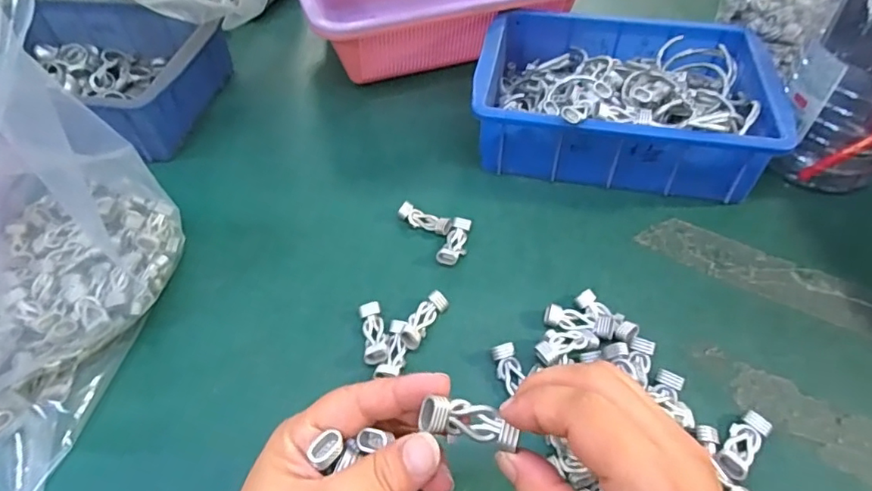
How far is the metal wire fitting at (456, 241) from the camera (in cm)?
40.7
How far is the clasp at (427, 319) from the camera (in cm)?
35.4
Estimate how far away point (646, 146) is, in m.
0.434
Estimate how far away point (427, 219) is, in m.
0.416
